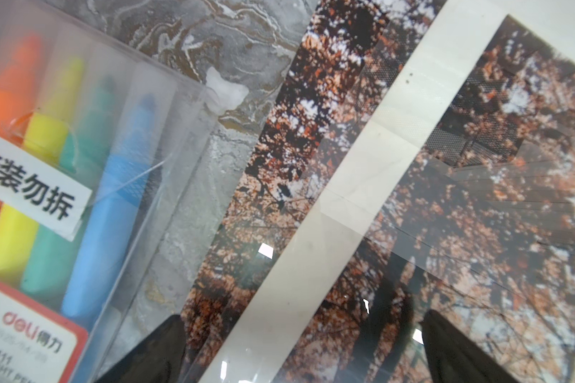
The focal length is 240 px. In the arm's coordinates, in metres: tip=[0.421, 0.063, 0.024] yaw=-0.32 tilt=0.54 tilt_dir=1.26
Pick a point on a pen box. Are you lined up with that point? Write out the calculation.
Pen box: pixel (88, 129)
Where the gripper would land: (300, 316)
Error right in the picture ≈ -0.083 m
Error up in the picture ≈ 0.072 m
Picture right, in the arm's axes = (cos(yaw), sin(yaw)) = (cos(-0.32), sin(-0.32)) = (0.949, -0.315)
Picture up, in the arm's axes = (-sin(yaw), cos(yaw)) = (0.315, 0.949)
Move = error right * picture right + error up * picture up = -0.083 * (0.949, -0.315) + 0.072 * (0.315, 0.949) = (-0.056, 0.094) m
Goal = tip + move = (0.421, 0.063) + (-0.056, 0.094) = (0.365, 0.157) m
Distance to move = sqrt((-0.056)^2 + 0.094^2) = 0.109 m
Lined up (within 0.02 m)? 0.109 >= 0.02, so no
